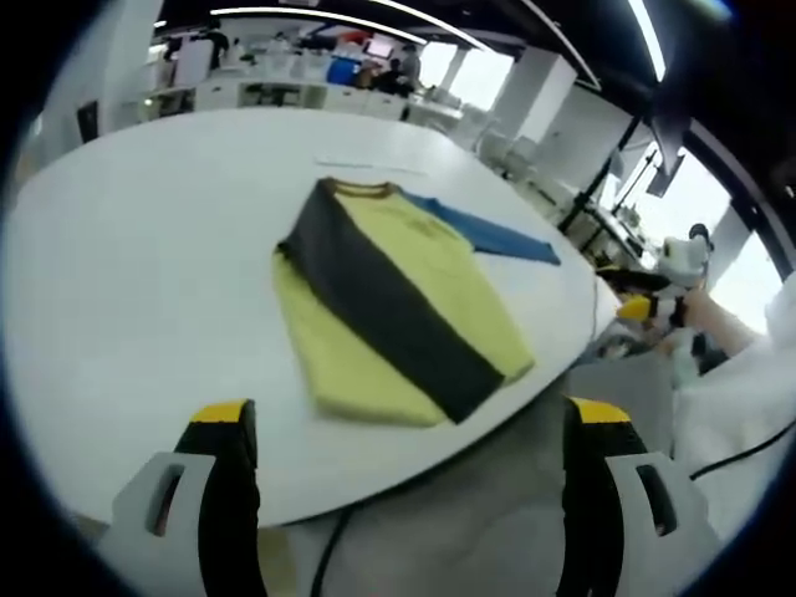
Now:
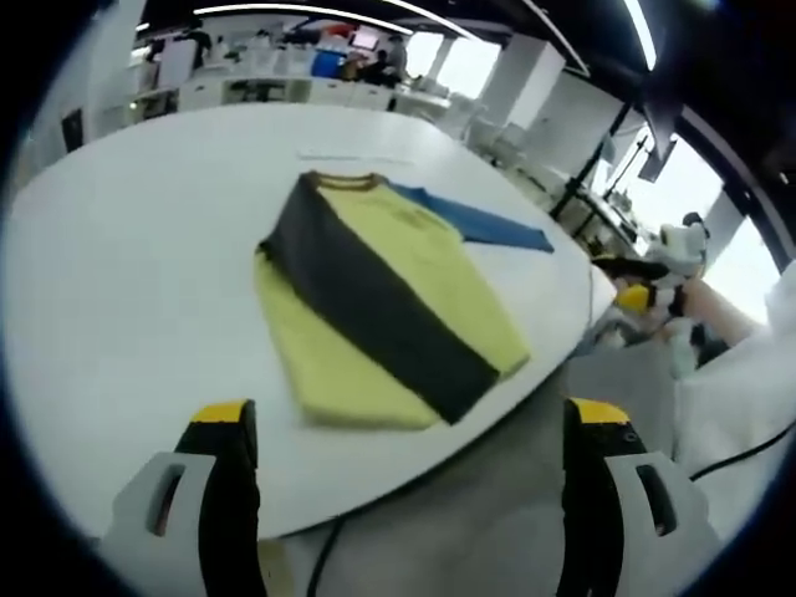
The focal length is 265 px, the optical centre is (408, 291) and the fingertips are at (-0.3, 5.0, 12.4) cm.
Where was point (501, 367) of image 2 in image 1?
[506, 372]
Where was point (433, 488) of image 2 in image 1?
[436, 485]
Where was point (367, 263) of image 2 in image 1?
[382, 269]
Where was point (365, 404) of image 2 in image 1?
[375, 401]
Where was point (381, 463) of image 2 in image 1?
[388, 457]
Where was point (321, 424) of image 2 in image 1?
[334, 416]
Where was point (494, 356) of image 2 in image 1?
[500, 361]
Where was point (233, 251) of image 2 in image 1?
[248, 252]
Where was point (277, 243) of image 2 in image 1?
[296, 244]
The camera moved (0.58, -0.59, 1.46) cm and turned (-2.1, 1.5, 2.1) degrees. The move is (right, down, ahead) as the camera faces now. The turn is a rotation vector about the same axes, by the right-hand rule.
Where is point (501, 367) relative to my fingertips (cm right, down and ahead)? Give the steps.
In image 1: (506, 372)
Lens distortion: too large to triangulate
Estimated depth ≈ 28.7 cm
Right of the camera ≈ 10.8 cm
Down from the camera ≈ 8.9 cm
Offset = (right, down, depth) − fingertips = (10.8, 8.9, 28.7) − (-0.3, 5.0, 12.4) = (11.1, 3.9, 16.3) cm
Between the fingers? no
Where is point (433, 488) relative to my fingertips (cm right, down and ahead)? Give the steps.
In image 1: (436, 485)
Lens distortion: too large to triangulate
Estimated depth ≈ 18.4 cm
Right of the camera ≈ 2.2 cm
Down from the camera ≈ 17.2 cm
Offset = (right, down, depth) − fingertips = (2.2, 17.2, 18.4) − (-0.3, 5.0, 12.4) = (2.5, 12.2, 6.0) cm
Between the fingers? no
